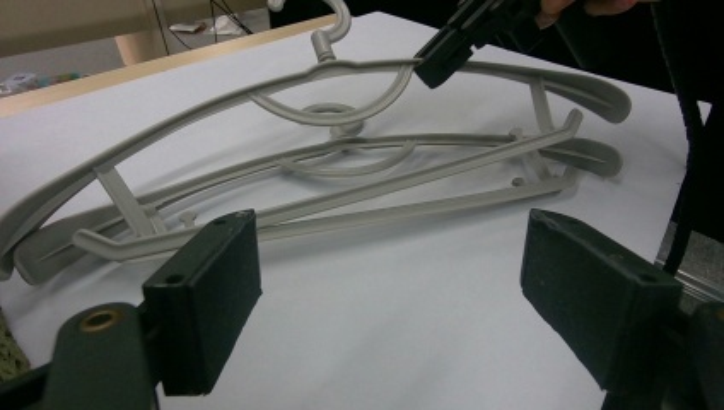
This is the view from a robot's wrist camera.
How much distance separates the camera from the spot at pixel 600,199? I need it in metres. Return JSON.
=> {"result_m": 0.306}
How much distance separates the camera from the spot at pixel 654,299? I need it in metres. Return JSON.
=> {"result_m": 0.066}
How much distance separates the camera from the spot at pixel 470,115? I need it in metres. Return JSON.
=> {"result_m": 0.400}
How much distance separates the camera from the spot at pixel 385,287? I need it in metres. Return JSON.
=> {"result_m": 0.230}
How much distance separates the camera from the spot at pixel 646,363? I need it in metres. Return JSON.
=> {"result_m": 0.069}
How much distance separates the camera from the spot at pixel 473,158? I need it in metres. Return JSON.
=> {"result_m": 0.262}
